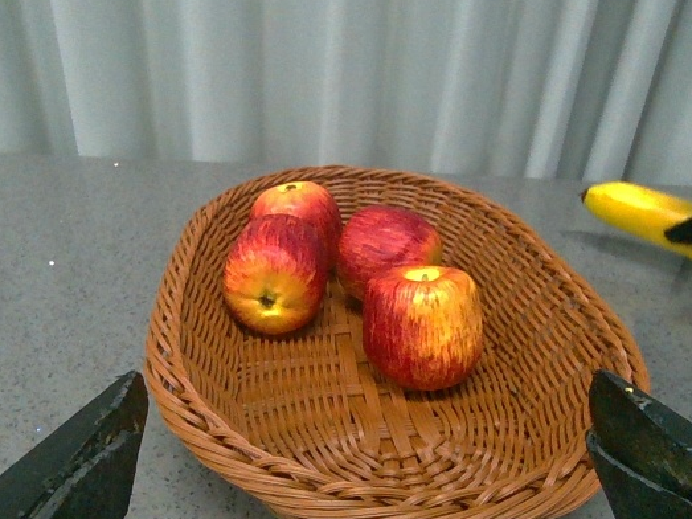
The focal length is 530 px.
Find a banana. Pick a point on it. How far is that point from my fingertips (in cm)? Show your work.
Where the fingertips would meet: at (358, 380), depth ≈ 10.2 cm
Banana: at (634, 208), depth ≈ 41.9 cm
Ahead = object depth − fingertip depth = 41.9 − 10.2 = 31.7 cm
Right of the fingertips ≈ 24.9 cm
Down from the fingertips ≈ -7.0 cm
Distance = √(ahead² + right² + down²) = √(31.7² + 24.9² + (-7.0)²) = 40.9 cm
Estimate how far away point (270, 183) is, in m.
0.420
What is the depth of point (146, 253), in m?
0.452
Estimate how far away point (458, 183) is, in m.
0.635
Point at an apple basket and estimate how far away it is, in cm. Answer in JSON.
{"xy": [393, 475], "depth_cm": 24.9}
